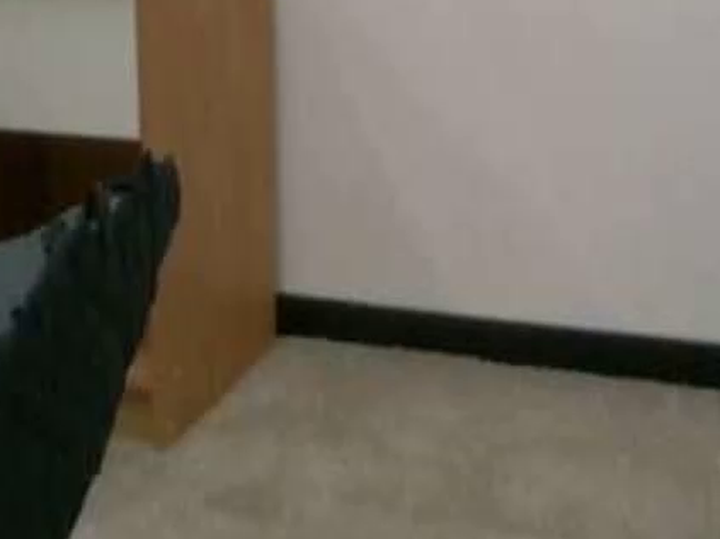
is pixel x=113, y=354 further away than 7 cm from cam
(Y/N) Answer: Y
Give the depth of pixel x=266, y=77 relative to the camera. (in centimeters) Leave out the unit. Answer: 119.7
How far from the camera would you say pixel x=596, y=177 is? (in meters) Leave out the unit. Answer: 1.104
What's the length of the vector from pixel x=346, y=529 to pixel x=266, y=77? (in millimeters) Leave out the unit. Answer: 536
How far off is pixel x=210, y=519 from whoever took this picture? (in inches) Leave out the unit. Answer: 35.0
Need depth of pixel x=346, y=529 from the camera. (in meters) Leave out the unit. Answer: 0.868
